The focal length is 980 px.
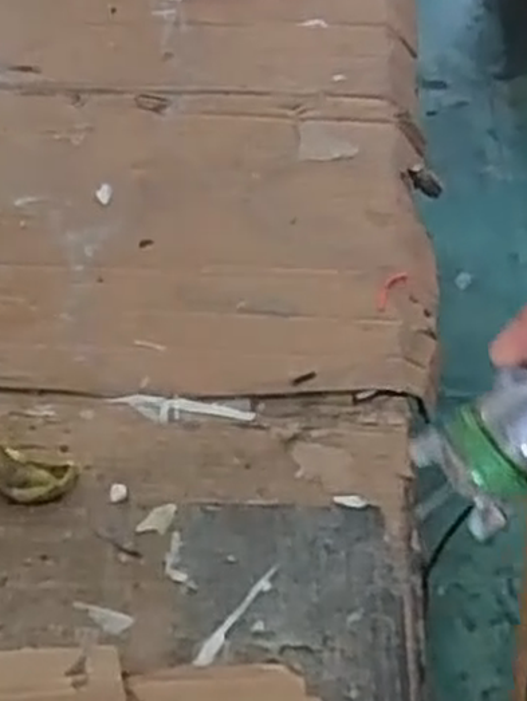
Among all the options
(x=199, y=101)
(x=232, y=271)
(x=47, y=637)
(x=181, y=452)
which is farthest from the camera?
(x=199, y=101)

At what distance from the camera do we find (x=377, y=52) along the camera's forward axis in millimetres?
1071

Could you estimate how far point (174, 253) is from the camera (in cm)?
90.9

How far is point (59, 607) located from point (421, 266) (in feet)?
1.471

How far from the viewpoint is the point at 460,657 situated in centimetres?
141.2

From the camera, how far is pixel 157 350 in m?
0.853

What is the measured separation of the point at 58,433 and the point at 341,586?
255 mm

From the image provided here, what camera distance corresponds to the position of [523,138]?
1937 millimetres

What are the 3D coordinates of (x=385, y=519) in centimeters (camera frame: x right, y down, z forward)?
(9.1, 12.5, 77.5)

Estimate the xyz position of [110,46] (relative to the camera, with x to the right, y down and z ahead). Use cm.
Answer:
(-17.1, -34.2, 106.0)

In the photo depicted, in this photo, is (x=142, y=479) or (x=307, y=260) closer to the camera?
(x=142, y=479)

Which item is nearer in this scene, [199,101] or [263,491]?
[263,491]

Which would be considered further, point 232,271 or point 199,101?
point 199,101

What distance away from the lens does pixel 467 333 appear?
67.66 inches

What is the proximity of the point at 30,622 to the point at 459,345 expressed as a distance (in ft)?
3.642

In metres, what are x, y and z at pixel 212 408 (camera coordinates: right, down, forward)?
(-0.043, 0.046, 0.828)

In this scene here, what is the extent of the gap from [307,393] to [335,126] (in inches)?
12.41

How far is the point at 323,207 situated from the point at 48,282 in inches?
10.71

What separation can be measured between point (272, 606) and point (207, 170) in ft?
1.437

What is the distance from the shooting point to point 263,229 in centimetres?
93.2

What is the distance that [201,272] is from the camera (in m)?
0.898

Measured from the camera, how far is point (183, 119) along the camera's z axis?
100.7 cm

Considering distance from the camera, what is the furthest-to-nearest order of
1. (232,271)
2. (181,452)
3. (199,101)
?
(199,101) → (232,271) → (181,452)
